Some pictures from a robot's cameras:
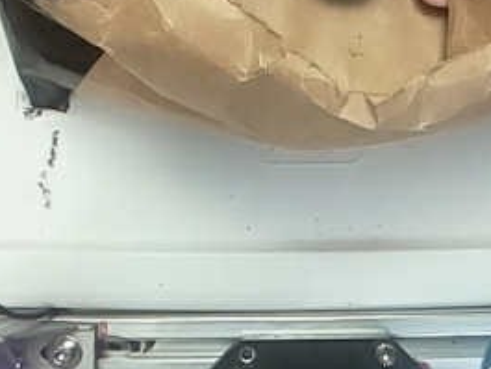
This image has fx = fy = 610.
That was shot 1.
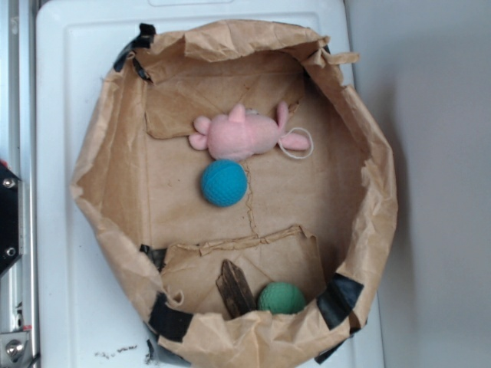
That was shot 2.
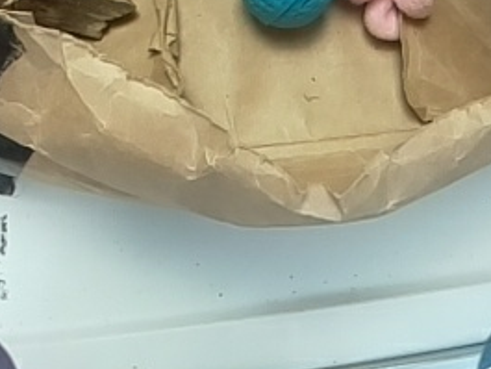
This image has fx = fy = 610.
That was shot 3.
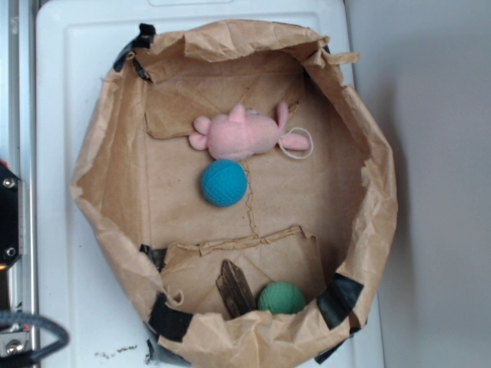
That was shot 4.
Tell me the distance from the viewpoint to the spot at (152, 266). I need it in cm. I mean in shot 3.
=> I'd estimate 26.5 cm.
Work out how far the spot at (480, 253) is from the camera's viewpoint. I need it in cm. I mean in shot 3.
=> It's roughly 27.2 cm from the lens.
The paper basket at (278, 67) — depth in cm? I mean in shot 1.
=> I'd say 15.5 cm.
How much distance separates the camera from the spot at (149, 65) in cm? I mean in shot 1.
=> 18.2 cm from the camera.
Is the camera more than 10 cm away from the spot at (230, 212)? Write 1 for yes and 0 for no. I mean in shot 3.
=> 1
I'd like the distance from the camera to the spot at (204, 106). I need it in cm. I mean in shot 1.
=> It's 19.0 cm away.
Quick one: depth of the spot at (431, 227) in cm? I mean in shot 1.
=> Its depth is about 28.1 cm.
